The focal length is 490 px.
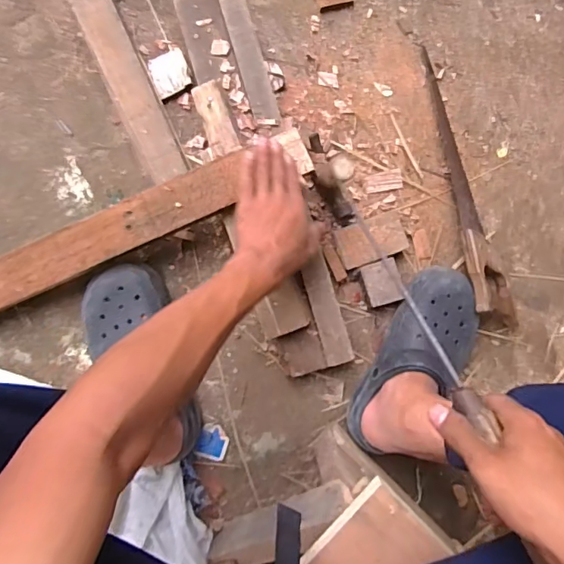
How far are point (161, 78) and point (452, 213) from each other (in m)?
0.479

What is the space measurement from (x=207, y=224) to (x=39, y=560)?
510 millimetres

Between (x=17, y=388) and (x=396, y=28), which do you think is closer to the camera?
(x=17, y=388)

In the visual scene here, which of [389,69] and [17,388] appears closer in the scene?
[17,388]

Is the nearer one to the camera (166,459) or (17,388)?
(17,388)

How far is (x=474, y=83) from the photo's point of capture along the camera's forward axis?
69.6cm

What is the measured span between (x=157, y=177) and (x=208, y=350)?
0.351 m

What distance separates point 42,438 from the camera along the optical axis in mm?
324

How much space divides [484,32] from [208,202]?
500 mm

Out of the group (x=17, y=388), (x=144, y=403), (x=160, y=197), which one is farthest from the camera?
(x=160, y=197)

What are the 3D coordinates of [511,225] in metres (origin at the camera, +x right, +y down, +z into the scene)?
(0.355, -0.090, 0.728)

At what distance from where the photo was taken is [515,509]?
0.337 metres

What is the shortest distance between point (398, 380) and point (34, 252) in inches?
19.88

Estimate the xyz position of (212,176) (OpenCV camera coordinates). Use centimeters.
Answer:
(-8.7, -13.7, 60.8)

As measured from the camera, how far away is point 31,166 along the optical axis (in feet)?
2.416

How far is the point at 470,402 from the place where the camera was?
1.319 ft

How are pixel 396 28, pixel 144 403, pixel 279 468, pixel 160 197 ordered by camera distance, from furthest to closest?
pixel 279 468 > pixel 396 28 > pixel 160 197 > pixel 144 403

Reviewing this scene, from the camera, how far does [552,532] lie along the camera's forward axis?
32.3 cm

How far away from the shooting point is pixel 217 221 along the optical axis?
72.7 cm

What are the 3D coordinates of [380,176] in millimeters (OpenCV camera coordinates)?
(148, -160, 702)

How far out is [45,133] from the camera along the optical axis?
72.3 centimetres

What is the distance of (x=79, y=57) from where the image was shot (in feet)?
2.319

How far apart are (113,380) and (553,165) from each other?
2.252 feet
